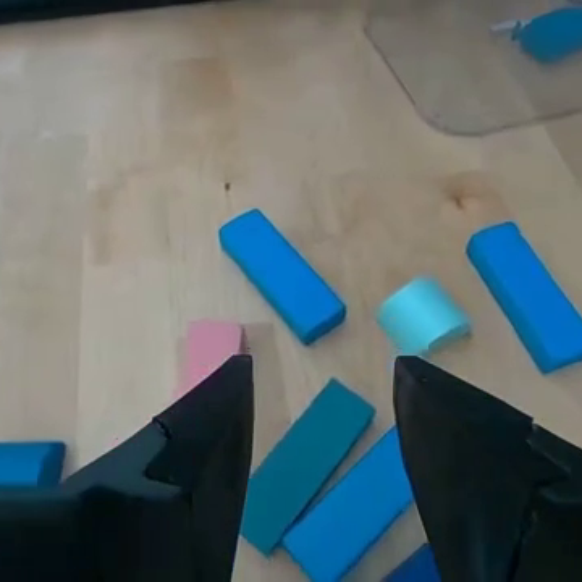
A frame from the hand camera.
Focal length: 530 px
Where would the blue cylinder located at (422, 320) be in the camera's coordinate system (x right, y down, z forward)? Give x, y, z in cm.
(6.6, 1.1, 23.9)
